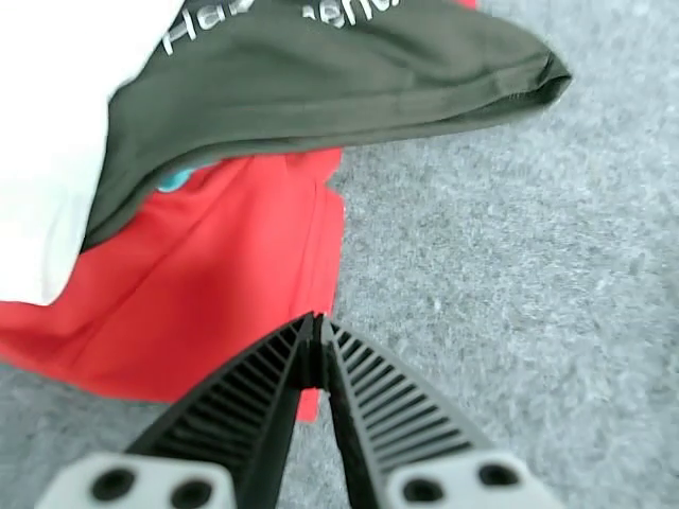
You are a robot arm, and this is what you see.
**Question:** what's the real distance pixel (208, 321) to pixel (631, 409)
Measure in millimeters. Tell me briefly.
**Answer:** Roughly 175 mm in a straight line.

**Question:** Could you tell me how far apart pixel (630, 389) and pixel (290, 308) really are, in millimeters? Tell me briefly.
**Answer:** Around 145 mm.

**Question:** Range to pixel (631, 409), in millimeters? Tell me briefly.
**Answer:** Approximately 197 mm.

